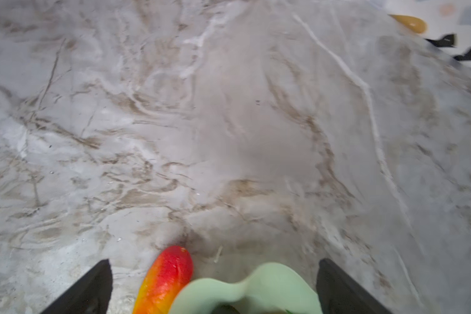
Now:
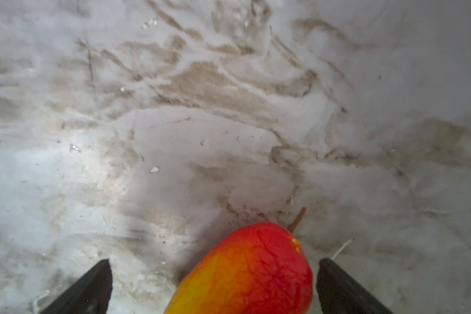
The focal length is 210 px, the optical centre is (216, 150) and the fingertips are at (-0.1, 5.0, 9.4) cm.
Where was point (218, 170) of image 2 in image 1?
[147, 230]
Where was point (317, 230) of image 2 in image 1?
[203, 246]
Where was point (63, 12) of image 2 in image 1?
[78, 189]
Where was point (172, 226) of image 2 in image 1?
[132, 265]
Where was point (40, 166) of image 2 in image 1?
[69, 253]
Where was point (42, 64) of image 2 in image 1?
[70, 209]
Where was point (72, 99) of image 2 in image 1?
[82, 219]
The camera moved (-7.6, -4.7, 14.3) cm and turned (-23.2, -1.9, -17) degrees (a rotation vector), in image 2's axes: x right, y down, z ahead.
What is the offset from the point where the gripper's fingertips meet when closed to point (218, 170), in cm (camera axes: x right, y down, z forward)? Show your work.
In image 1: (147, 230)
Lens distortion: small
With the camera's turn undone = (147, 230) rotated by (23.2, 1.9, 17) degrees = (151, 121)
Shift in x = 151 - 218 = -67 px
Pixels from centre = 151 - 216 = -65 px
Depth = (focal length * move right - pixels from centre * move ahead) / shift = (210 * (-7.6) - (-65) * 14.3) / (-67) = (-1596 - (-929.5)) / (-67) = -666.5 / (-67) = 9.9 cm
Right of the camera = (x - centre x) * depth / focal length = (218 - 216) * 9.9 / 210 = 0.1 cm
Down from the camera = (y - centre y) * depth / focal length = (170 - 150) * 9.9 / 210 = 0.9 cm
From the fingertips = (right, down, depth) - fingertips = (0.1, 0.9, 9.9) - (-0.1, 5.0, 9.4) = (0.2, -4.1, 0.5) cm
Is that point where the fingertips would close? no
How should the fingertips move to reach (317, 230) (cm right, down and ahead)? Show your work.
In image 1: (203, 246)
Lens distortion: small
With the camera's turn undone = (203, 246) rotated by (23.2, 1.9, 17) degrees = (198, 150)
Shift in x = 198 - 317 = -119 px
Pixels from centre = 198 - 216 = -18 px
Depth = (focal length * move right - pixels from centre * move ahead) / shift = (210 * (-7.6) - (-18) * 14.3) / (-119) = (-1596 - (-257.4)) / (-119) = -1338.6 / (-119) = 11.2 cm
Right of the camera ≈ 5.5 cm
Down from the camera ≈ 4.0 cm
From the fingertips = (right, down, depth) - fingertips = (5.5, 4.0, 11.2) - (-0.1, 5.0, 9.4) = (5.6, -1.0, 1.8) cm
Is that point where the fingertips would close? no
